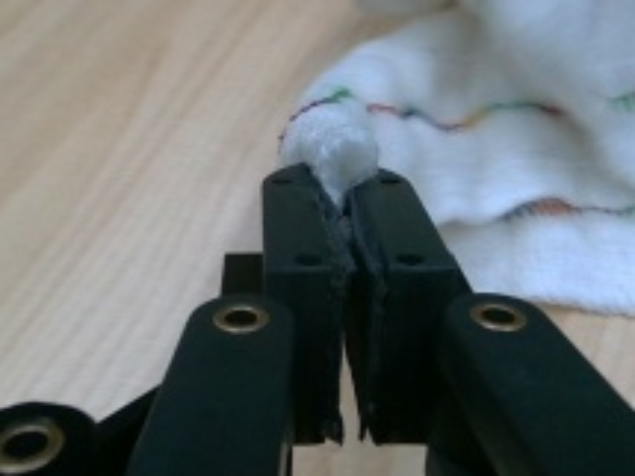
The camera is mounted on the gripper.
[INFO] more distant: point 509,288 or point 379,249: Point 509,288
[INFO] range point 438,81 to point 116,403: 4.8 inches
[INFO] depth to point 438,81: 7.1 inches
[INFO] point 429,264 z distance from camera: 3.2 inches
